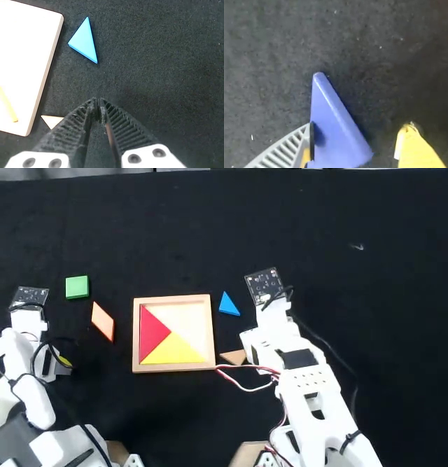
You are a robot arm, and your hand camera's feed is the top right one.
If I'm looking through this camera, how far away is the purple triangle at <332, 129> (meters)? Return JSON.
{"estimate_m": 0.114}
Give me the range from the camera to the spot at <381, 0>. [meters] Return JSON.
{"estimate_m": 0.105}
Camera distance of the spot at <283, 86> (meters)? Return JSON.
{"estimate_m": 0.118}
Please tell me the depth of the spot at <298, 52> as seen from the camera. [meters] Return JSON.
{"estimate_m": 0.113}
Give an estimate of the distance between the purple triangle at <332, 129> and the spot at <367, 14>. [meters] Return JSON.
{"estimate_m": 0.056}
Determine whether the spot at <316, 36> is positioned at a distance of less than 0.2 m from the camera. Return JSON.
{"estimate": true}
